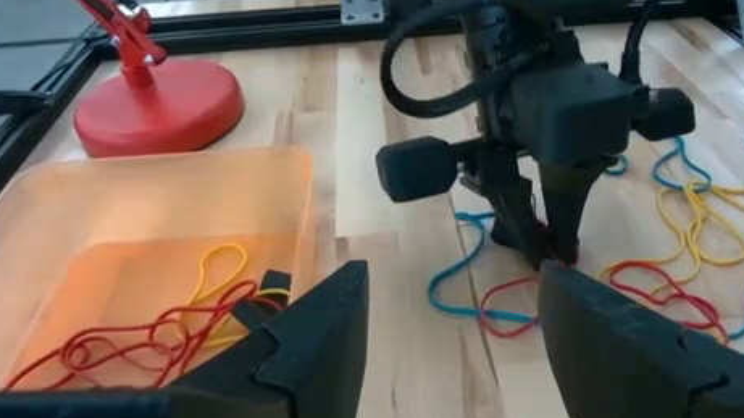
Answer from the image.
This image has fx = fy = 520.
What's the remaining forward stroke to the orange bin near column 78, row 254 (millimetres)? 224 millimeters
Align with the orange bin near column 78, row 254: left or right? Left
